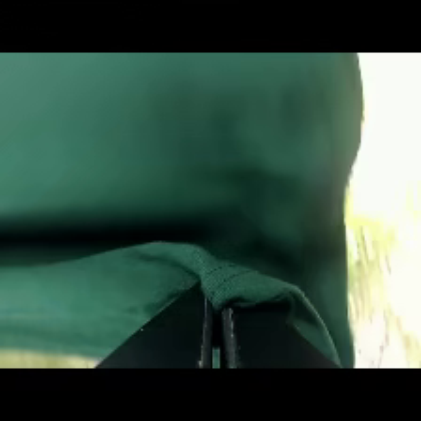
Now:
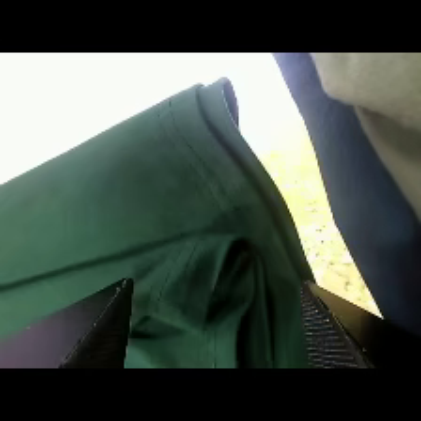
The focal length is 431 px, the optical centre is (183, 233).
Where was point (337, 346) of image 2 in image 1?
on the gripper
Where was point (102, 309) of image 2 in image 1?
on the gripper
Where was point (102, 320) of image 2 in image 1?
on the gripper
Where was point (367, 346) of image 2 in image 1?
on the gripper
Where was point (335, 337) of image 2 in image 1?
on the gripper
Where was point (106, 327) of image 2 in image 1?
on the gripper
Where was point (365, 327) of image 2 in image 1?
on the gripper
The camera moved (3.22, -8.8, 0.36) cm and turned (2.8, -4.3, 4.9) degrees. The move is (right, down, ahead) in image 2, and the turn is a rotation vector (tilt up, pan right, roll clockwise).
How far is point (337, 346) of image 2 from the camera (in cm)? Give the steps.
Same point in image 1: it moves with the camera, so can't triangulate
Estimated depth ≈ 14.1 cm
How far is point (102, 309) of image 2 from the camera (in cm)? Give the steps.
Same point in image 1: it moves with the camera, so can't triangulate
Estimated depth ≈ 14.6 cm
